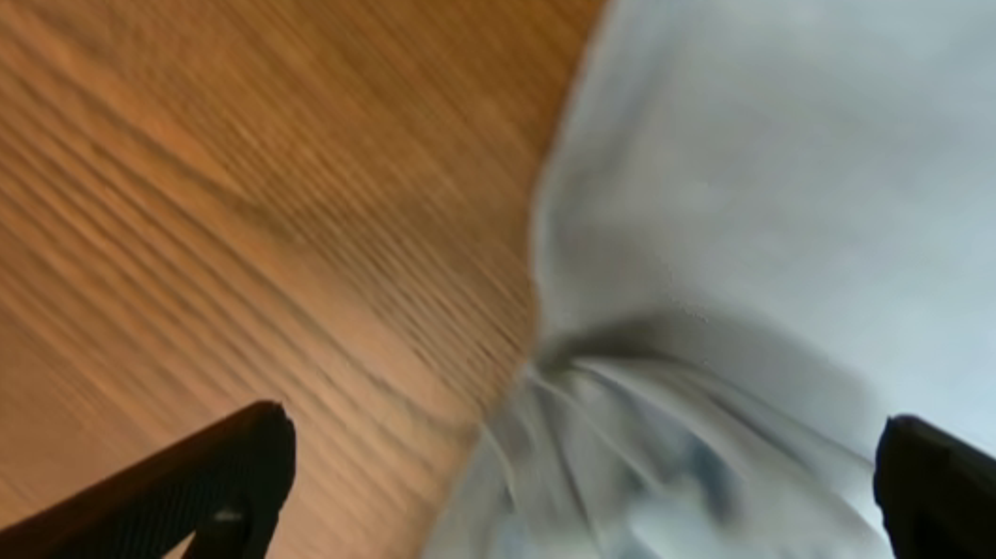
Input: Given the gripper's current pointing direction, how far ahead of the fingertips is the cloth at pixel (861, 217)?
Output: 7.5 cm
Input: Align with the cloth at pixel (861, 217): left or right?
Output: right
